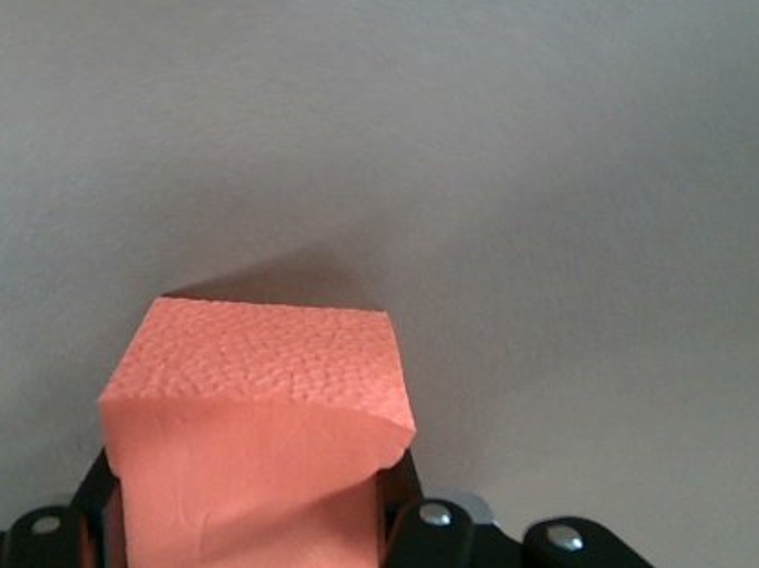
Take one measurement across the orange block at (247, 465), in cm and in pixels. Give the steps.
Real size ≈ 5.2 cm
Endpoints: (112, 465), (391, 465)
Apparent size = 391 - 112 = 279 px
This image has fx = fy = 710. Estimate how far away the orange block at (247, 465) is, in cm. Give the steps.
Distance from the camera = focal length * real size / apparent size = 710 * 5.2 / 279 = 13.2 cm
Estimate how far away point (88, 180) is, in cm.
18.2
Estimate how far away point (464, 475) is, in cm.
19.5
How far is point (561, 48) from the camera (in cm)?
17.7
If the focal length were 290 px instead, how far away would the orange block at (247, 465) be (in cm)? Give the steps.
Distance from the camera = focal length * real size / apparent size = 290 * 5.2 / 279 = 5.4 cm
